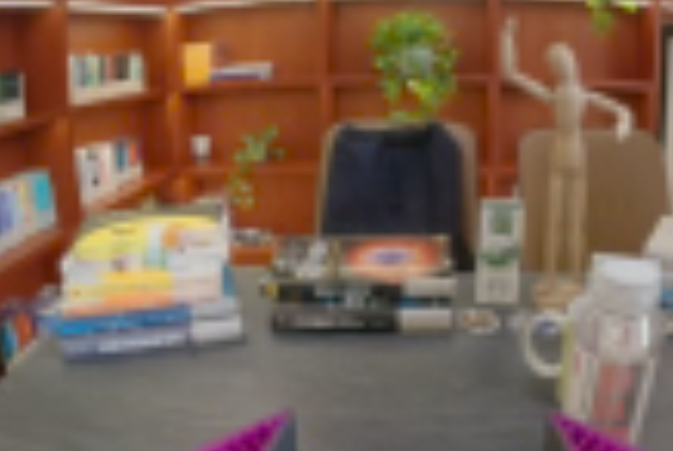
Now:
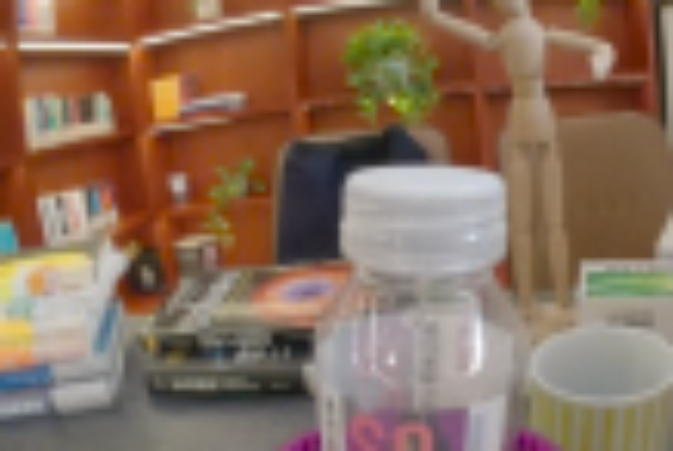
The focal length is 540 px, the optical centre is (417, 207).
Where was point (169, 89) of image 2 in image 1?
[201, 55]
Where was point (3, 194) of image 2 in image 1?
[41, 145]
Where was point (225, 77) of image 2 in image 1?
[256, 48]
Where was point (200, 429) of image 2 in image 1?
[323, 353]
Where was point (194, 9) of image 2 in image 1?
out of view
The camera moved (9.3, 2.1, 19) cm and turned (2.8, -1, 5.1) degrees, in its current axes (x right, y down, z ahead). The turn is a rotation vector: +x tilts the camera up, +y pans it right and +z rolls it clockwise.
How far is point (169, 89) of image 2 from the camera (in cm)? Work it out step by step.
Match in image 1: (201, 55)
Lens distortion: too large to triangulate
Depth by eye ≈ 243.4 cm
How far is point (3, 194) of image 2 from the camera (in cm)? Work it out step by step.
Match in image 1: (41, 145)
Lens distortion: too large to triangulate
Depth by eye ≈ 156.9 cm
